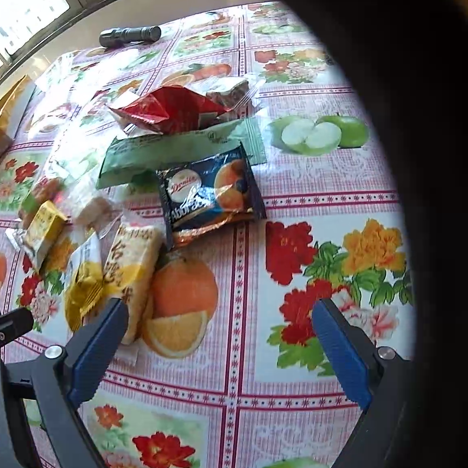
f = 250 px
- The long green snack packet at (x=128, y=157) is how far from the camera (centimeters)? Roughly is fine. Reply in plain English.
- The distance between the lens and the long green snack packet at (x=128, y=157) is 17 centimeters.
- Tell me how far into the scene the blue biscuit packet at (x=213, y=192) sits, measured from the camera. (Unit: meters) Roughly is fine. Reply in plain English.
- Seen from the camera, the blue biscuit packet at (x=213, y=192) lies at a depth of 0.15 meters.
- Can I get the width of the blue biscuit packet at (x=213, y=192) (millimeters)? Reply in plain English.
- The blue biscuit packet at (x=213, y=192) has a width of 61 millimeters.
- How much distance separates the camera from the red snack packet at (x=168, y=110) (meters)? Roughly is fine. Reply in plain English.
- The red snack packet at (x=168, y=110) is at a depth of 0.16 meters.
